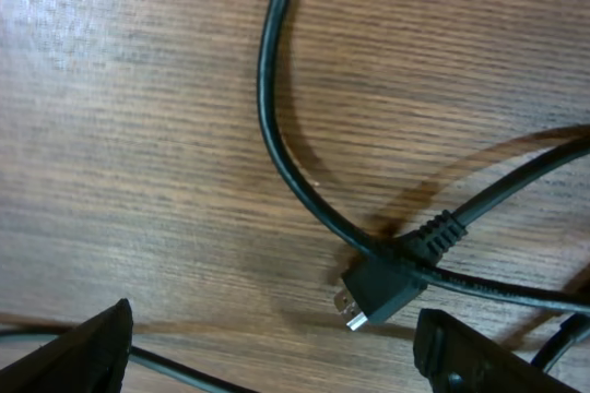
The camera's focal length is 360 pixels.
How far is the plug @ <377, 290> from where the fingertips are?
0.040 metres

